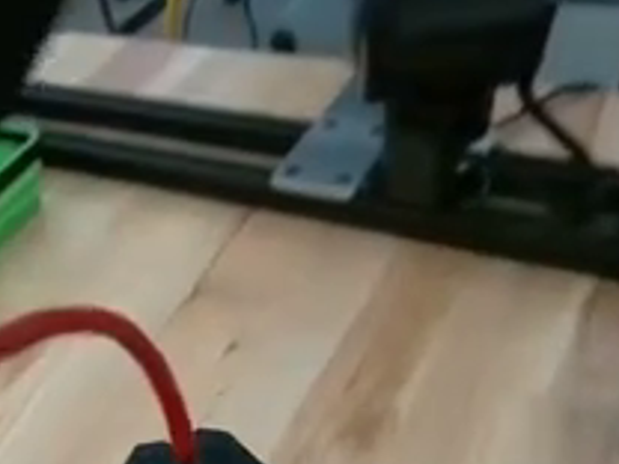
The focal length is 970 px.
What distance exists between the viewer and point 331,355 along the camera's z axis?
499 mm

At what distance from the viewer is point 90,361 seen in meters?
0.501

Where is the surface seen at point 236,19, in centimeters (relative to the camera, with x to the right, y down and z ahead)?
(-20.3, -55.9, 262.2)

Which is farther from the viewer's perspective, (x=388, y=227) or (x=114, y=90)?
(x=114, y=90)

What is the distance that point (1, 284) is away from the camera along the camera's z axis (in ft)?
1.827

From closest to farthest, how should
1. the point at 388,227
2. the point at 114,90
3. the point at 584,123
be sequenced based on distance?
the point at 388,227
the point at 584,123
the point at 114,90

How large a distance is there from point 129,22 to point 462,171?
231.9cm

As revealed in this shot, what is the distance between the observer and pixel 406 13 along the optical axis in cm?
47.1

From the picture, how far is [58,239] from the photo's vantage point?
0.591m

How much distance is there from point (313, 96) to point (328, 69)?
0.038 metres

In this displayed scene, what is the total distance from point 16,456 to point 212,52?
41.7cm

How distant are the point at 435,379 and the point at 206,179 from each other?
0.207 meters

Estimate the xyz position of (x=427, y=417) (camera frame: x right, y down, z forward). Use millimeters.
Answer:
(53, 87, 463)

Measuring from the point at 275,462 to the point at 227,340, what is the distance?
88 millimetres

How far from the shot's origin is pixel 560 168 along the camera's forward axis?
581 mm

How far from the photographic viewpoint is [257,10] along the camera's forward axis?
8.666 feet

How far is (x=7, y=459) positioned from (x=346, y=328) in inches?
7.34

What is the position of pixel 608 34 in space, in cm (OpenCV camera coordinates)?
(64.0, -43.1, 237.2)

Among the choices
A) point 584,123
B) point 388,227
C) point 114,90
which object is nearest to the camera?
point 388,227

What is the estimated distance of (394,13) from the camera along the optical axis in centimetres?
47.2

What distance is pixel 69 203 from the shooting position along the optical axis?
621 mm
